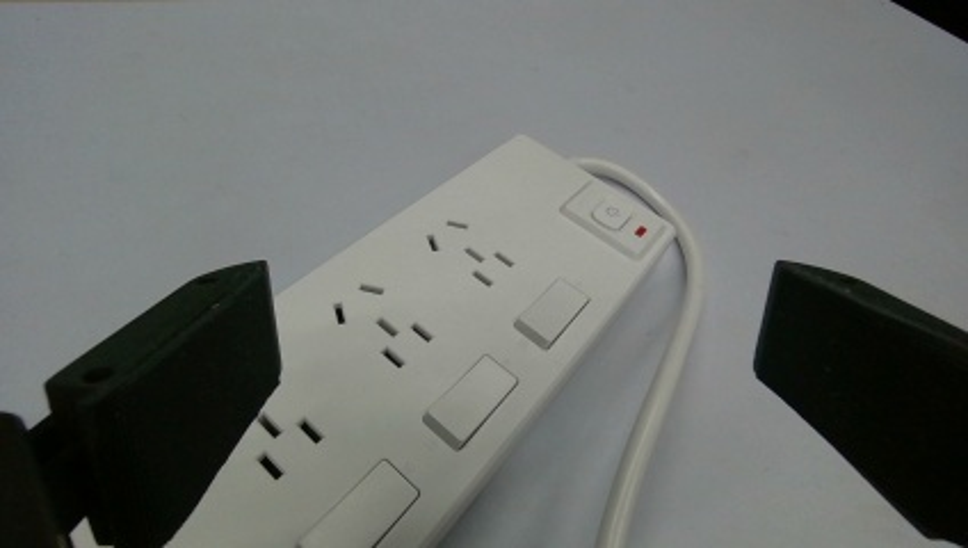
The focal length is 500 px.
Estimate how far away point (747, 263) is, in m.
0.239
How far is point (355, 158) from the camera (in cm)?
24.3
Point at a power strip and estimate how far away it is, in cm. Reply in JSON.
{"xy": [441, 325], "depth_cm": 16.3}
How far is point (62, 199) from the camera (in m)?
0.200
